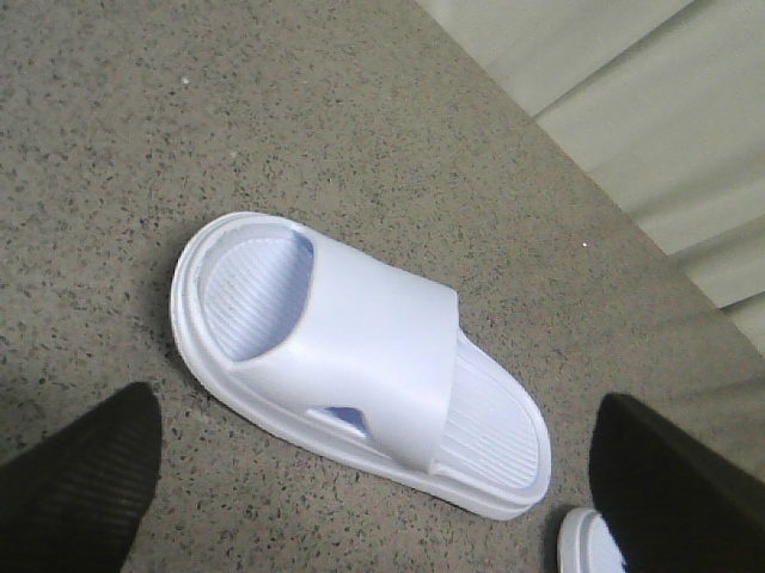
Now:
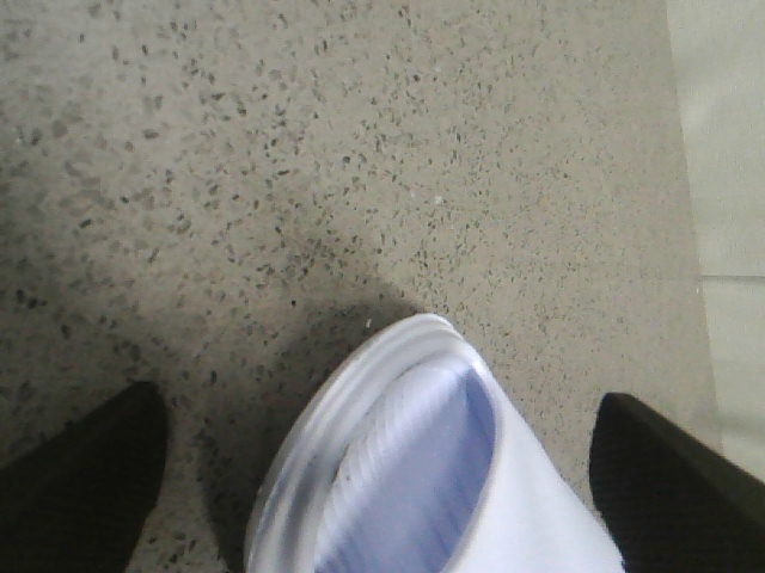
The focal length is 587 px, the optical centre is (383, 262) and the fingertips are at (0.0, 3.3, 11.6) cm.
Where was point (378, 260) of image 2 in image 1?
[206, 203]
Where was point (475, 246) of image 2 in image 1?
[282, 171]
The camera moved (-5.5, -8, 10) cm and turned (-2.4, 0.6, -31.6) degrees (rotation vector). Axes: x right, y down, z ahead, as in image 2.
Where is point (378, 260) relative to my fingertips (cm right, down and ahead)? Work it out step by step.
In image 1: (206, 203)
Lens distortion: small
With the camera's turn undone = (206, 203) rotated by (2.4, -0.6, 31.6) degrees = (263, 92)
Parallax in y = 92 - 260 = -168 px
Pixels from centre = 92 - 262 = -170 px
Depth = (focal length * move down - pixels from centre * move ahead) / parallax = (587 * (-8) - (-170) * 10) / (-168) = (-4696 - (-1700)) / (-168) = -2996 / (-168) = 17.8 cm
Right of the camera = (x - centre x) * depth / focal length = (378 - 383) * 17.8 / 587 = -0.2 cm
Down from the camera = (y - centre y) * depth / focal length = (260 - 262) * 17.8 / 587 = -0.1 cm
From the fingertips = (right, down, depth) - fingertips = (-0.2, -0.1, 17.8) - (0.0, 3.3, 11.6) = (-0.2, -3.4, 6.2) cm
Would closing now pinch that exact spot? no
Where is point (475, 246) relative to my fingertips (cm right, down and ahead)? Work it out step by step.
In image 1: (282, 171)
Lens distortion: small
With the camera's turn undone = (282, 171) rotated by (2.4, -0.6, 31.6) degrees = (345, 105)
Parallax in y = 105 - 246 = -141 px
Pixels from centre = 105 - 262 = -157 px
Depth = (focal length * move down - pixels from centre * move ahead) / parallax = (587 * (-8) - (-157) * 10) / (-141) = (-4696 - (-1570)) / (-141) = -3126 / (-141) = 22.2 cm
Right of the camera = (x - centre x) * depth / focal length = (475 - 383) * 22.2 / 587 = 3.5 cm
Down from the camera = (y - centre y) * depth / focal length = (246 - 262) * 22.2 / 587 = -0.6 cm
From the fingertips = (right, down, depth) - fingertips = (3.5, -0.6, 22.2) - (0.0, 3.3, 11.6) = (3.5, -3.9, 10.6) cm
Would closing now pinch that exact spot? no
